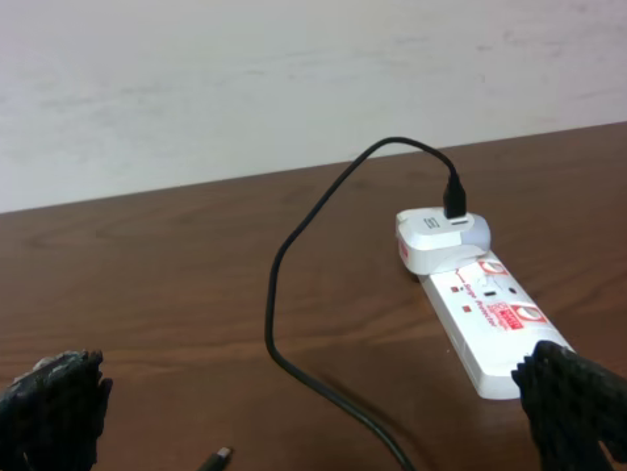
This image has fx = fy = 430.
<question>Quick sanity check: the spot at (130, 162) more than 39 centimetres out from the camera? Yes or no?</question>
<answer>yes</answer>
<question>Quick sanity check: the spot at (565, 224) more than 24 centimetres out from the camera? Yes or no?</question>
<answer>yes</answer>
<question>Quick sanity check: the spot at (278, 417) more than 43 centimetres out from the camera? Yes or no?</question>
<answer>no</answer>
